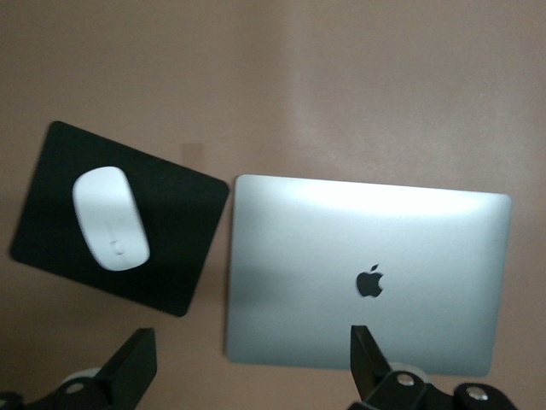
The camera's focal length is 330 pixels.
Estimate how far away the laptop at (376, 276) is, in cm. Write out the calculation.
Real span ≈ 30.5 cm
Edges: (230, 267), (500, 284)
Apparent span = √((500 - 230)² + (284 - 267)²) = 271 px
Distance from the camera = focal length · real span / apparent span = 330 · 30.5 / 271 = 37.1 cm
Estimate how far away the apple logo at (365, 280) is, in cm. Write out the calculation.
Real span ≈ 2.5 cm
Edges: (357, 280), (379, 280)
Apparent span = 379 - 357 = 22 px
Distance from the camera = focal length · real span / apparent span = 330 · 2.5 / 22 = 37.5 cm
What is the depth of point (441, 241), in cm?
36.5
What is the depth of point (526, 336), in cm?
38.2
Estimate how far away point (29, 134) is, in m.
0.353
